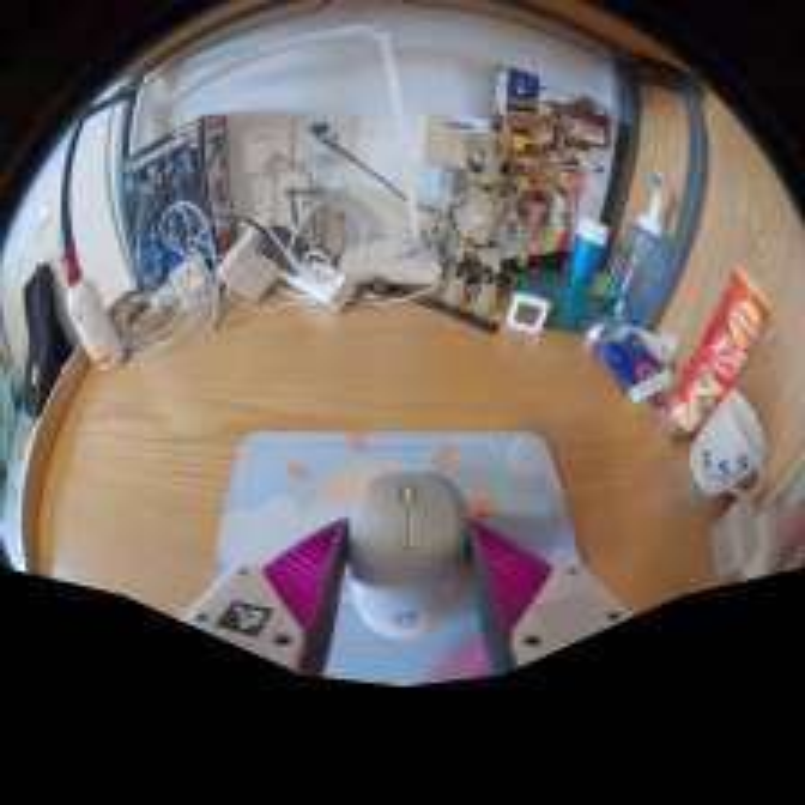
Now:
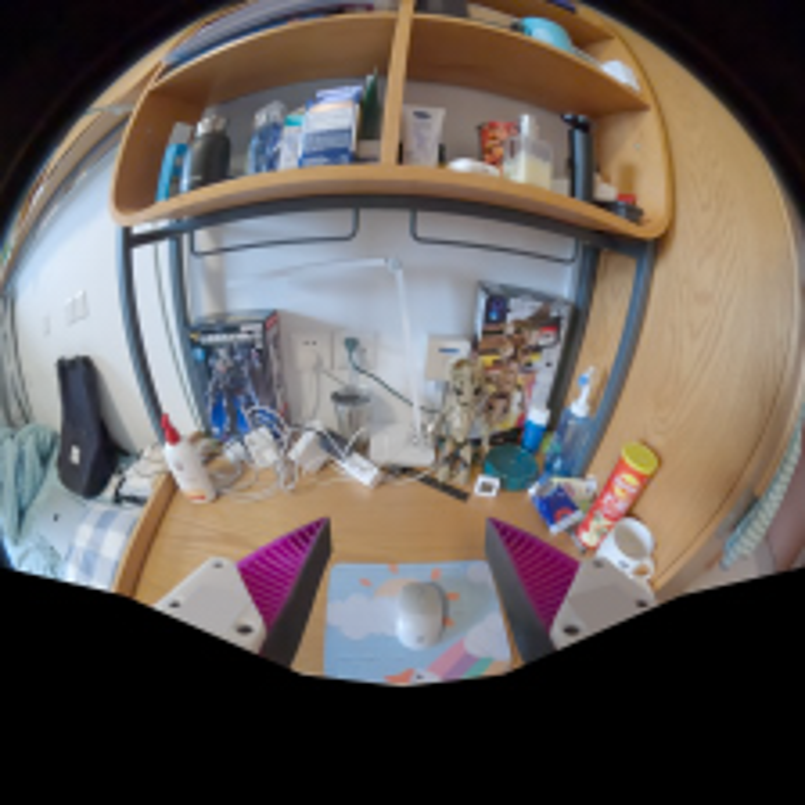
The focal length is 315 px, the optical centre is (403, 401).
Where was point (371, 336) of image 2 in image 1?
[348, 119]
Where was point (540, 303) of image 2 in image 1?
[581, 95]
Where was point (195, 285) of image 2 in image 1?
[141, 127]
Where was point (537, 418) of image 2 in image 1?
[590, 234]
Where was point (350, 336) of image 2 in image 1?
[317, 121]
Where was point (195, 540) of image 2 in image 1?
[91, 420]
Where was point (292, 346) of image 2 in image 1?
[241, 148]
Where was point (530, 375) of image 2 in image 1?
[576, 177]
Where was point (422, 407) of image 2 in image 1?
[420, 206]
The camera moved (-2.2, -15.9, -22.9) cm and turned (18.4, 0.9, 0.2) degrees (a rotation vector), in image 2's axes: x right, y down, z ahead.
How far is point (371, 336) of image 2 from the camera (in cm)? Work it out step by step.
Same point in image 1: (348, 119)
Lens distortion: too large to triangulate
Depth ≈ 65.1 cm
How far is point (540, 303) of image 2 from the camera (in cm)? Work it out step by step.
Same point in image 1: (581, 95)
Lens distortion: too large to triangulate
Depth ≈ 55.3 cm
